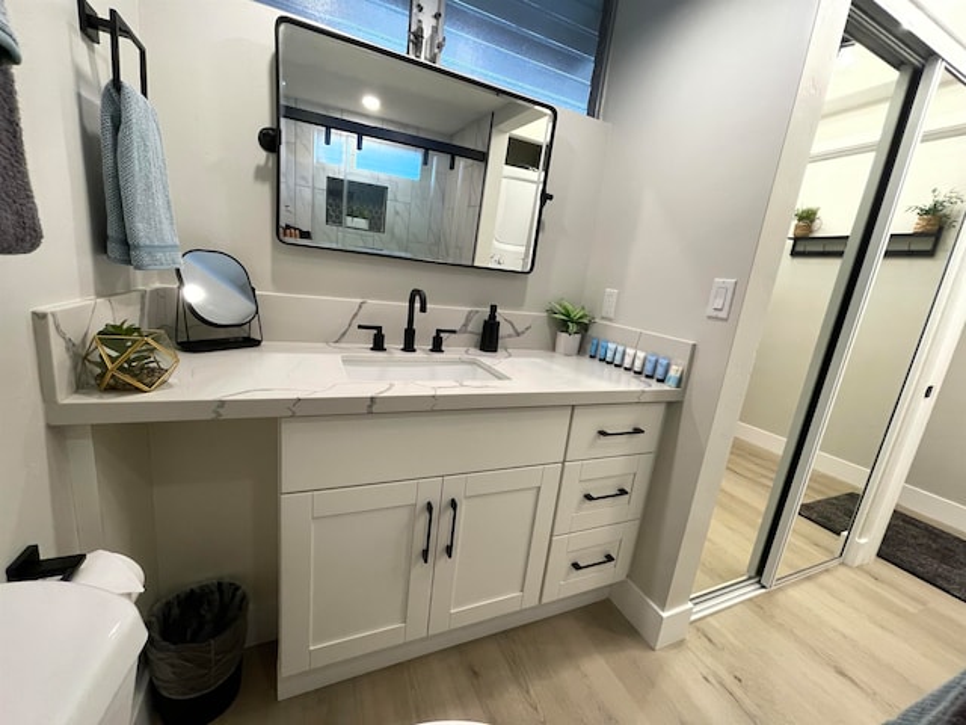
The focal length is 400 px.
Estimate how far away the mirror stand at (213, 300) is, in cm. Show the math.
Opposite edges: (218, 250), (218, 351)
Physical span ~ 29.8 cm
Span in the image = 351 - 250 = 101 px
Depth = focal length * physical span / span in the image = 400 * 29.8 / 101 = 118.0 cm
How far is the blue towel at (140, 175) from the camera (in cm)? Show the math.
Opposite edges: (127, 83), (139, 269)
Physical span ~ 38.7 cm
Span in the image = sqrt((139 - 127)**2 + (269 - 83)**2) = 186 px
Depth = focal length * physical span / span in the image = 400 * 38.7 / 186 = 83.2 cm
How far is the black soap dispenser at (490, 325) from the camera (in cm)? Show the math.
Opposite edges: (493, 303), (487, 352)
Physical span ~ 19.6 cm
Span in the image = sqrt((493 - 487)**2 + (352 - 303)**2) = 49 px
Depth = focal length * physical span / span in the image = 400 * 19.6 / 49 = 160.0 cm
